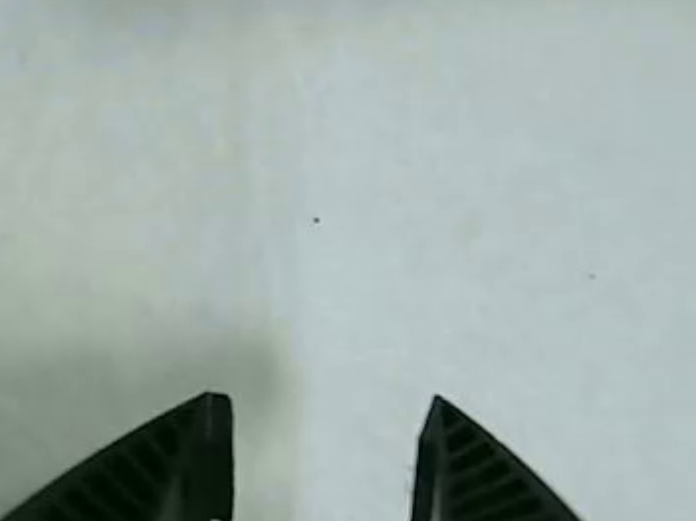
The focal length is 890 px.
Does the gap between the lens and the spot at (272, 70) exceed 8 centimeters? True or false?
true
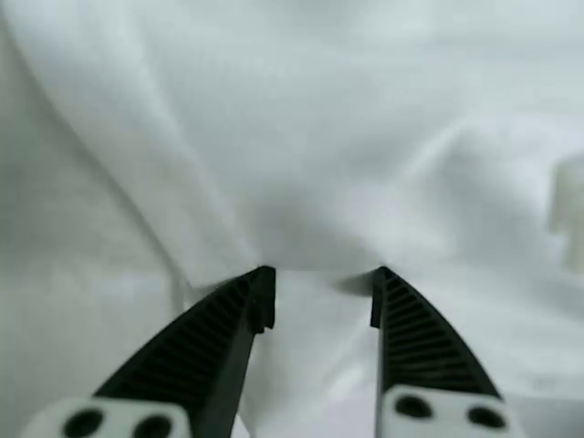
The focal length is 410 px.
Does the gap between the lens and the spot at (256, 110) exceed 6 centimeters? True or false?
true
